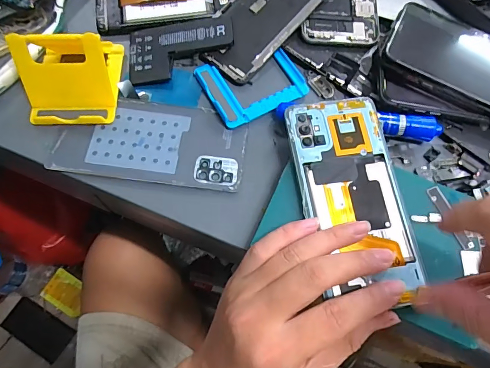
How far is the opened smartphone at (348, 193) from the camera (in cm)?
27.1
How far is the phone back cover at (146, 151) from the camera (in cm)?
30.1
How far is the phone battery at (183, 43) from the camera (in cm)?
32.6
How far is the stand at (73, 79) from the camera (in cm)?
29.3
